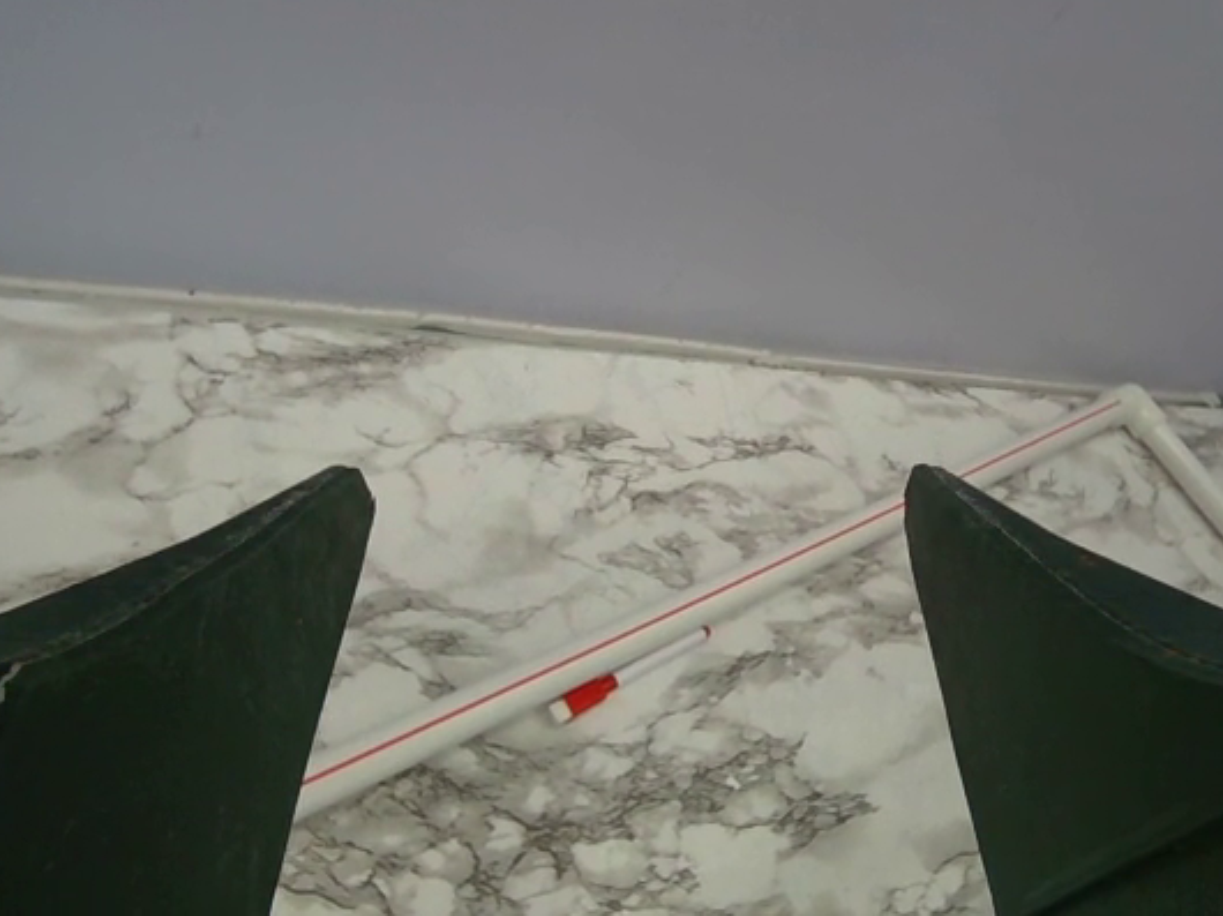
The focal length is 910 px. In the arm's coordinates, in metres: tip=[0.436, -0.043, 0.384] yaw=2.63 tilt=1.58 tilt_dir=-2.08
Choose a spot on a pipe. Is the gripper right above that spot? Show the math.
Pipe: pixel (349, 767)
Spot straight below the gripper: (371, 901)
Offset right in the picture ≈ -0.023 m
Offset up in the picture ≈ 0.050 m
Picture right, in the arm's axes = (cos(yaw), sin(yaw)) = (cos(2.63), sin(2.63)) = (-0.872, 0.490)
Picture up, in the arm's axes = (-sin(yaw), cos(yaw)) = (-0.490, -0.872)
Move = offset right × picture right + offset up × picture up = -0.023 × (-0.872, 0.490) + 0.050 × (-0.490, -0.872) = (-0.004, -0.055) m
Target = tip + move = (0.436, -0.043) + (-0.004, -0.055) = (0.432, -0.098) m
Length of the move = √((-0.004)² + (-0.055)²) = 0.055 m
Lined up (within 0.02 m)? 0.055 ≥ 0.02, so no
